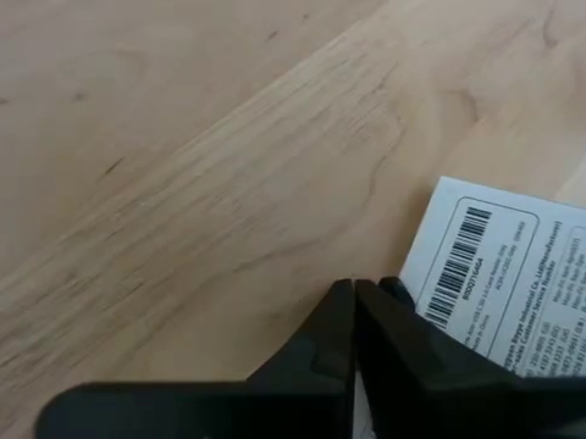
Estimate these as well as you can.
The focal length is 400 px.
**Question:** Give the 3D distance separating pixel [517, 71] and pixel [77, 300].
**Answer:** About 12.9 cm

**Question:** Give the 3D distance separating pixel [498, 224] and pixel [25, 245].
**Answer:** About 10.2 cm

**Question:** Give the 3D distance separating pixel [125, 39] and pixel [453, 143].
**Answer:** About 8.2 cm

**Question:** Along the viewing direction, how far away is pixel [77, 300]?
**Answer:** About 7.4 cm

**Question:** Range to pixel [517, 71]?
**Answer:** About 11.5 cm

